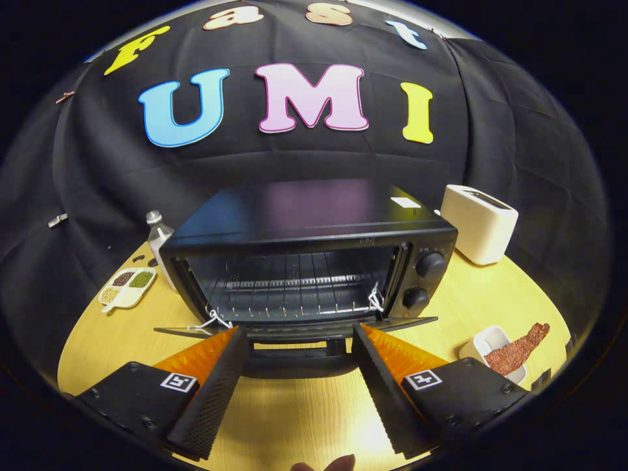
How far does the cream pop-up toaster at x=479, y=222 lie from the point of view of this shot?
39.0 cm, roughly.
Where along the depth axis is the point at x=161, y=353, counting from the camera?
About 22.9 cm from the camera.
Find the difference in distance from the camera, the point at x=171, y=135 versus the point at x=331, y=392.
Estimated 30.4 cm.
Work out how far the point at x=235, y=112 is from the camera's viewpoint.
Its depth is about 52.4 cm.
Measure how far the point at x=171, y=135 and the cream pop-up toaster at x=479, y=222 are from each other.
It's about 90.7 cm.
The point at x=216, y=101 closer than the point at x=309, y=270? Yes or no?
no
